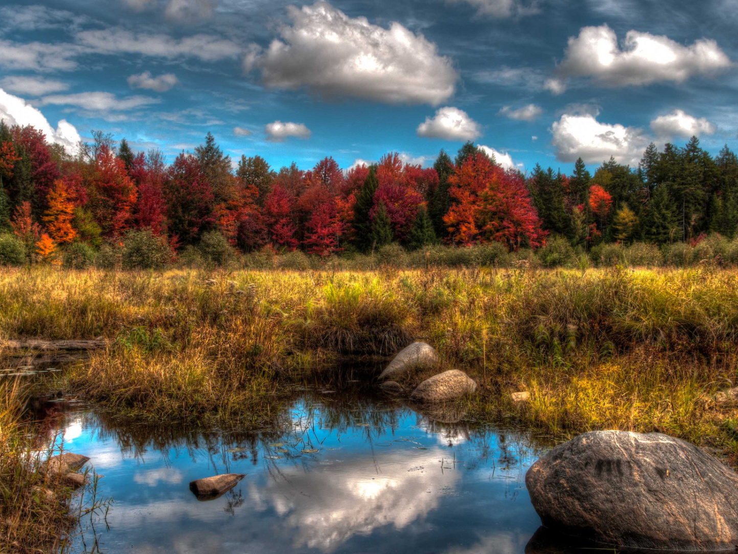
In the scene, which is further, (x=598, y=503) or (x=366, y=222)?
(x=366, y=222)

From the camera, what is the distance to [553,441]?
15.5 feet

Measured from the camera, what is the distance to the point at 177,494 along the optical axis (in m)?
3.90

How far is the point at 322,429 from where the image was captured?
17.6 ft

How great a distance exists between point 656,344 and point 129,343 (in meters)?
6.88

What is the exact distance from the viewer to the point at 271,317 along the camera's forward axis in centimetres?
826

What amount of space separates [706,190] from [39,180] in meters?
61.4

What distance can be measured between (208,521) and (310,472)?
3.22ft

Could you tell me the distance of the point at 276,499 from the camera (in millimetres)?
3798

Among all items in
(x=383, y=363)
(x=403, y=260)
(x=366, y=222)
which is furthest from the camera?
(x=366, y=222)

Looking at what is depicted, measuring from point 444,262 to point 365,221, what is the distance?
58.2ft

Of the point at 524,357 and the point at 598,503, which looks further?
the point at 524,357

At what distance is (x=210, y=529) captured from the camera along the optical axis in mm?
3427

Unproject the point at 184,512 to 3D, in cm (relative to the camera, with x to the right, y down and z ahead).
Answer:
(-131, 168, 363)

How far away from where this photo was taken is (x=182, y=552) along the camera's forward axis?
3.16 meters

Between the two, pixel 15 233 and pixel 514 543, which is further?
pixel 15 233

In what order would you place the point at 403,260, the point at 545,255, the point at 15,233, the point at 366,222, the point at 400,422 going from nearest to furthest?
the point at 400,422 → the point at 403,260 → the point at 545,255 → the point at 15,233 → the point at 366,222

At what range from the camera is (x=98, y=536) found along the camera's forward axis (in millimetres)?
3275

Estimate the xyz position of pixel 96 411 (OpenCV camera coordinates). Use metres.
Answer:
(-3.08, 1.52, 5.80)

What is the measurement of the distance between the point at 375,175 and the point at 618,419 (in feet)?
127

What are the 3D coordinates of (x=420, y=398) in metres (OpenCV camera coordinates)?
(0.65, 1.52, 6.30)

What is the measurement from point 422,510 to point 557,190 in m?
47.4

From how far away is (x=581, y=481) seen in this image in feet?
10.7
